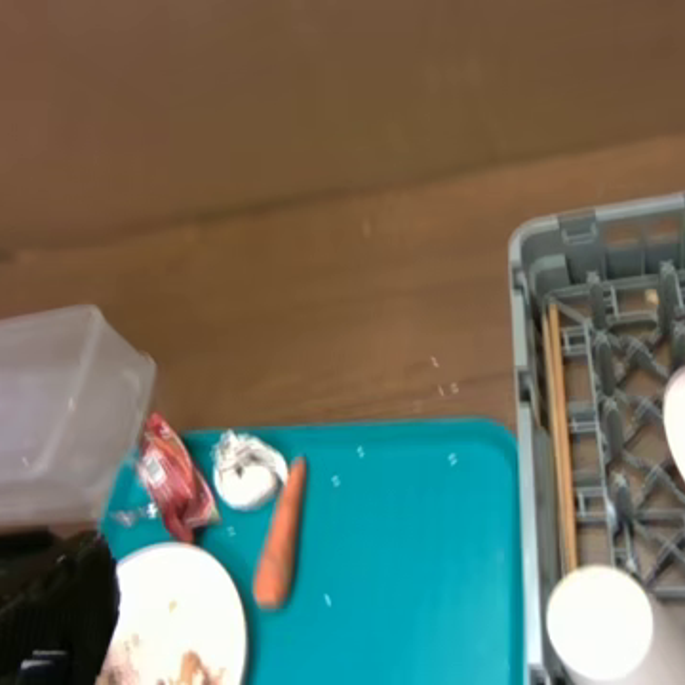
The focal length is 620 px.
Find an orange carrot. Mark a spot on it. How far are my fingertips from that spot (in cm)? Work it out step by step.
Where the fingertips would meet: pixel (406, 566), depth ≈ 9.5 cm
Orange carrot: pixel (274, 567), depth ≈ 49.7 cm
Forward = object depth - fingertip depth = 49.7 - 9.5 = 40.2 cm
Right of the fingertips ≈ -10.7 cm
Down from the fingertips ≈ 15.0 cm
Total distance = sqrt(forward^2 + right^2 + down^2) = sqrt(40.2^2 + (-10.7)^2 + 15.0^2) = 44.2 cm
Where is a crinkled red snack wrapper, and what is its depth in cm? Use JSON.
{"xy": [174, 482], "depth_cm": 58.9}
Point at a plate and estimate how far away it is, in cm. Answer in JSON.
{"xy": [177, 645], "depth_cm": 50.1}
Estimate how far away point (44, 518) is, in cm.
63.1
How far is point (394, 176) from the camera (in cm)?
73.5
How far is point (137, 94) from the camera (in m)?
0.675
